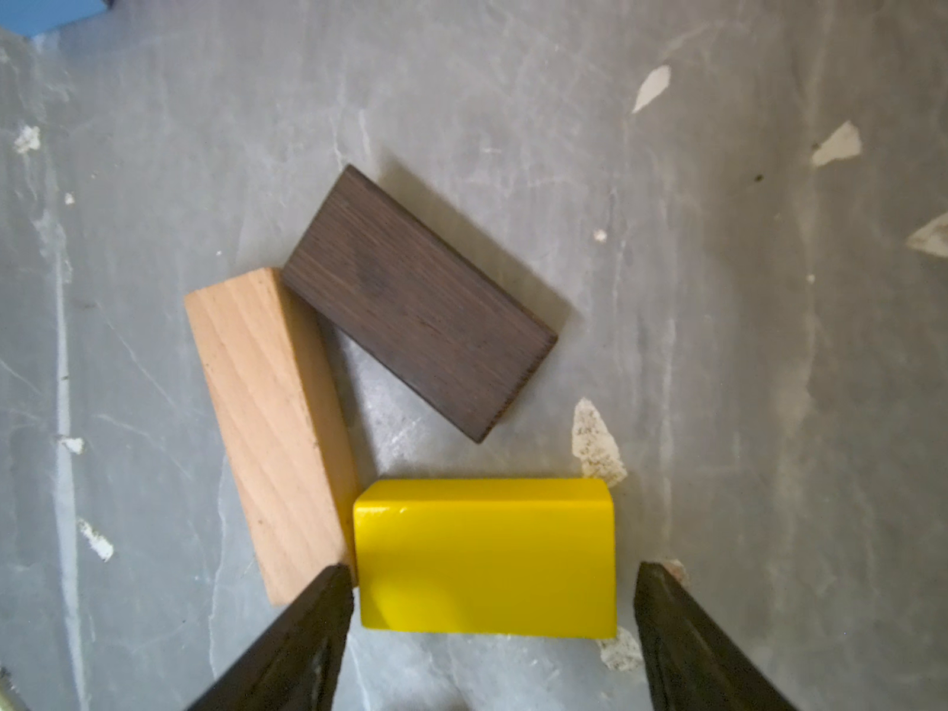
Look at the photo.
Out of the dark brown block at (463, 344) and the yellow block at (475, 554), the TCP is closer to the yellow block.
